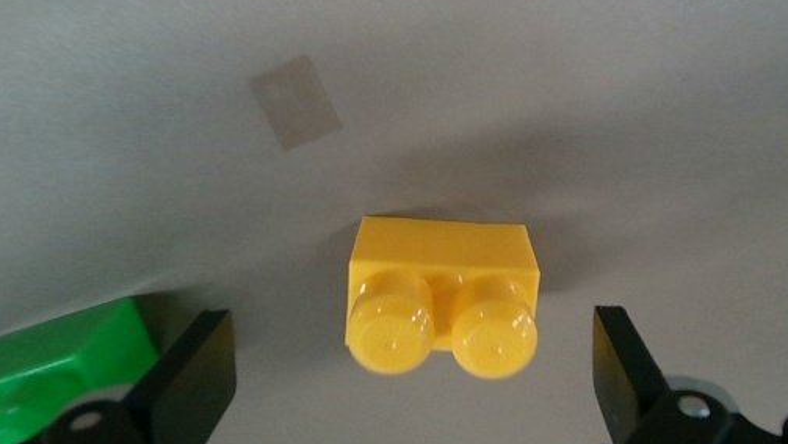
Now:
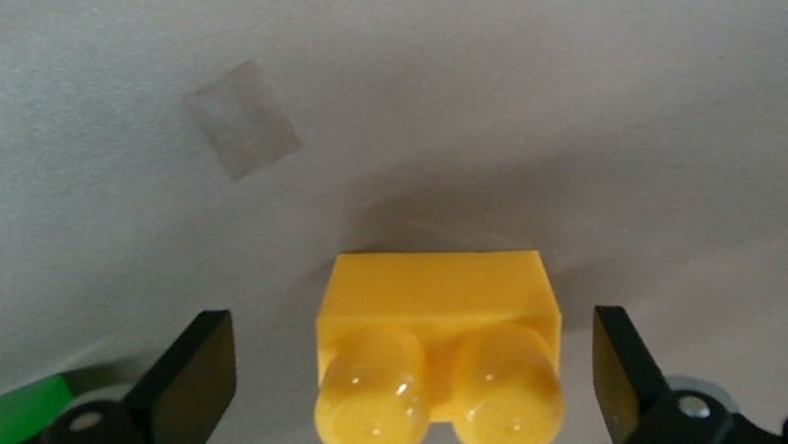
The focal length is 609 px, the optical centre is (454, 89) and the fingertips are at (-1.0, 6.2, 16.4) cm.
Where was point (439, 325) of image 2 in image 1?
[443, 274]
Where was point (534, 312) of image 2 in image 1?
[520, 270]
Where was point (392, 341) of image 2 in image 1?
[407, 282]
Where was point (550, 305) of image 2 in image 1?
[532, 265]
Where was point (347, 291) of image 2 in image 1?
[371, 243]
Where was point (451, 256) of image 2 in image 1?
[456, 224]
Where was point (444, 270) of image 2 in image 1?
[448, 234]
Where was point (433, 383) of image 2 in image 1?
[437, 317]
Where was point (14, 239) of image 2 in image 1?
[103, 185]
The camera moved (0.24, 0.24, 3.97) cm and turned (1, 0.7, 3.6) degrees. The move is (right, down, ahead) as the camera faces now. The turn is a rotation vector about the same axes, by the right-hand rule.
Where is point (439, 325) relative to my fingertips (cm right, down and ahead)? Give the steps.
Match in image 1: (443, 274)
Lens distortion: small
Corrected for the turn = (443, 274) rotated by (-1, -0.7, -3.6) degrees = (448, 286)
Disparity in y = 286 - 325 = -39 px
Pixels from centre = 286 - 89 = 197 px
Depth = (focal length * move down - pixels from centre * move ahead) / disparity = (609 * 0.24 - 197 * 3.97) / (-39) = (146.16 - 782.09) / (-39) = -635.93 / (-39) = 16.3 cm
Right of the camera = (x - centre x) * depth / focal length = (439 - 454) * 16.3 / 609 = -0.4 cm
Down from the camera = (y - centre y) * depth / focal length = (325 - 89) * 16.3 / 609 = 6.3 cm
Offset = (right, down, depth) - fingertips = (-0.4, 6.3, 16.3) - (-1.0, 6.2, 16.4) = (0.6, 0.1, -0.1) cm
Between the fingers? yes
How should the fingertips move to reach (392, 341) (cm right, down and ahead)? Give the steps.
Match in image 1: (407, 282)
Lens distortion: small
Corrected for the turn = (407, 282) rotated by (-1, -0.7, -3.6) degrees = (412, 297)
Disparity in y = 297 - 341 = -44 px
Pixels from centre = 297 - 89 = 208 px
Depth = (focal length * move down - pixels from centre * move ahead) / disparity = (609 * 0.24 - 208 * 3.97) / (-44) = (146.16 - 825.76) / (-44) = -679.6 / (-44) = 15.4 cm
Right of the camera = (x - centre x) * depth / focal length = (392 - 454) * 15.4 / 609 = -1.6 cm
Down from the camera = (y - centre y) * depth / focal length = (341 - 89) * 15.4 / 609 = 6.4 cm
Offset = (right, down, depth) - fingertips = (-1.6, 6.4, 15.4) - (-1.0, 6.2, 16.4) = (-0.6, 0.2, -1.0) cm
Between the fingers? yes
